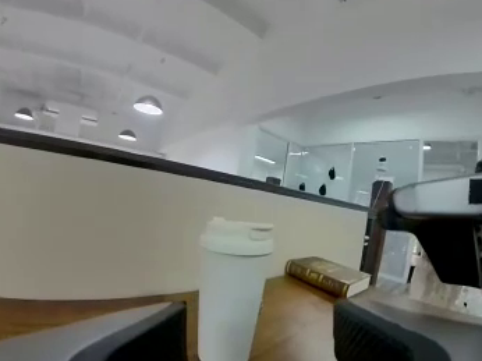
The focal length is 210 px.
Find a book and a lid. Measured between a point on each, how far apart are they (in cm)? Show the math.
Book: pixel (339, 280), depth ≈ 53.1 cm
Lid: pixel (224, 236), depth ≈ 21.0 cm
Difference across the image ≈ 28.9 cm
Depth difference = 53.1 − 21.0 = 32.1 cm
Straight-line distance = √(difference across the image² + depth difference²) = √(28.9² + 32.1²) = 43.2 cm
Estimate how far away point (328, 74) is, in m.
2.166
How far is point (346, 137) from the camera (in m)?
4.007
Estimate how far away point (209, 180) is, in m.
0.467
